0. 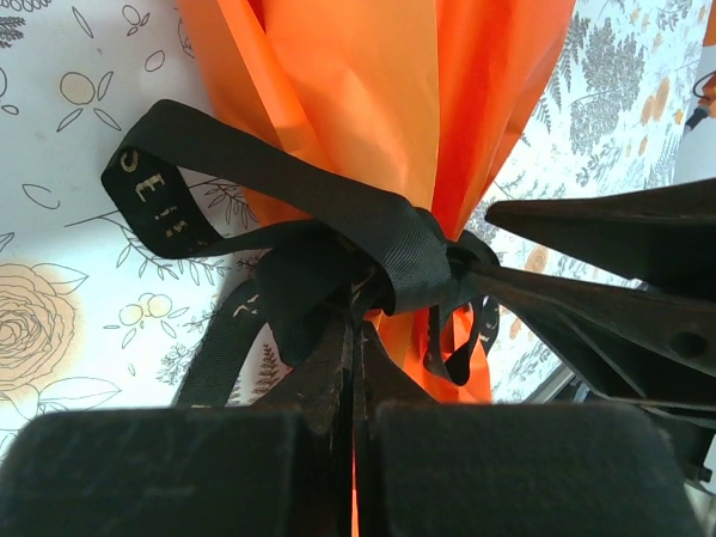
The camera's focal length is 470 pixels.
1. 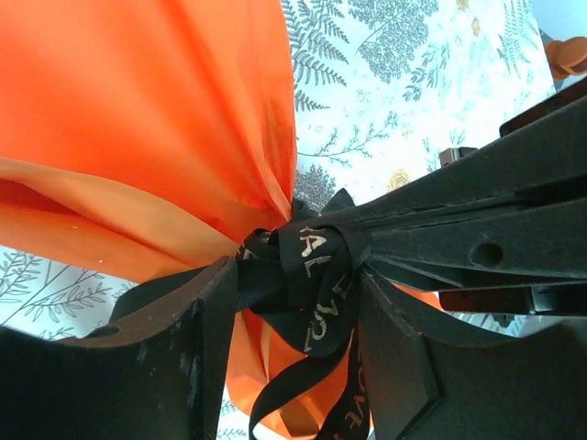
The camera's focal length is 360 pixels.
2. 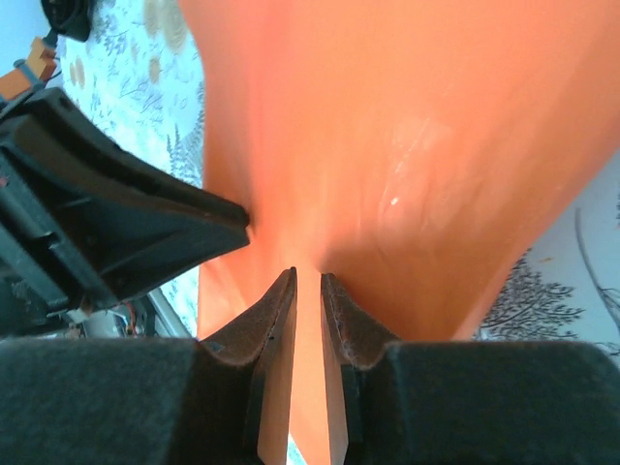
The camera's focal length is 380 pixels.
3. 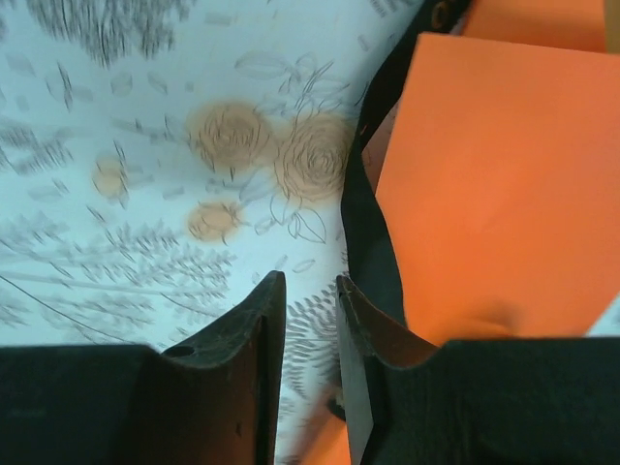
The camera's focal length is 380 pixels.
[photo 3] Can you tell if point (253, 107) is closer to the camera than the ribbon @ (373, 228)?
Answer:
Yep
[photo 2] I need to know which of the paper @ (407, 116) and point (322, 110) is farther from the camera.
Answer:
point (322, 110)
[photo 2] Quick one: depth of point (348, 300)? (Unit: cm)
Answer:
11.0
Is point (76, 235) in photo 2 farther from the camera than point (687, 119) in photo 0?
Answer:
Nope
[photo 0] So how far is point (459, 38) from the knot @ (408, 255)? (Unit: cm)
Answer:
9.1
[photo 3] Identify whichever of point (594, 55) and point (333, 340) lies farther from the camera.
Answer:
point (333, 340)
